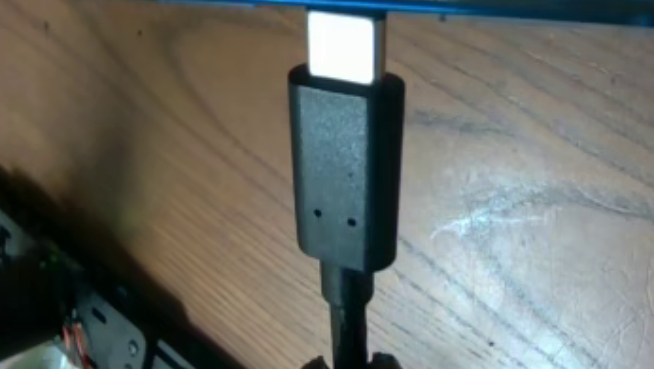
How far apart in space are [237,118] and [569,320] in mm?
193

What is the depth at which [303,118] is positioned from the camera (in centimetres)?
8.3

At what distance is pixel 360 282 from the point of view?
0.091m

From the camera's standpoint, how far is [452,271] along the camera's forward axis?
28.0 centimetres

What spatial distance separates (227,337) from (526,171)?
0.692 feet

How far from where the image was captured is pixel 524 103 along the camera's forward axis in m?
0.247

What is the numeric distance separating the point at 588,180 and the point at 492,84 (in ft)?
0.179

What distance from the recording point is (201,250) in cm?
37.0

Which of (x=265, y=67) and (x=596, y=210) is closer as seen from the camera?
(x=596, y=210)

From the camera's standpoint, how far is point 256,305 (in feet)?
1.160

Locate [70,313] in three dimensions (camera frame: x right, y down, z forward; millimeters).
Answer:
(-173, 87, 414)

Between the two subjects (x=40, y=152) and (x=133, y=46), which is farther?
(x=40, y=152)

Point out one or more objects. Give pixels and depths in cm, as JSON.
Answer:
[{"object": "thin black charger", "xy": [343, 178], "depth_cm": 8.4}]

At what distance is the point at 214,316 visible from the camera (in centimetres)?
37.5

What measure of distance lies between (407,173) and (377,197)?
0.201 m

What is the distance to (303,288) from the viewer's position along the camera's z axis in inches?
13.05

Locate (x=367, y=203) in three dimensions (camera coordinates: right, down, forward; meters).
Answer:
(0.006, 0.003, 0.083)

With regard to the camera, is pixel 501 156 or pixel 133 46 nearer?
pixel 501 156
